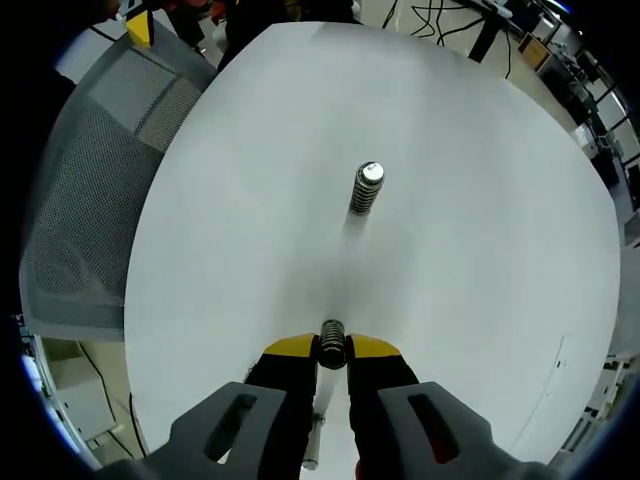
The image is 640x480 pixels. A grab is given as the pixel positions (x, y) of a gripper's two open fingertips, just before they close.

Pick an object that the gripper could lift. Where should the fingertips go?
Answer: [[336, 183], [390, 203]]

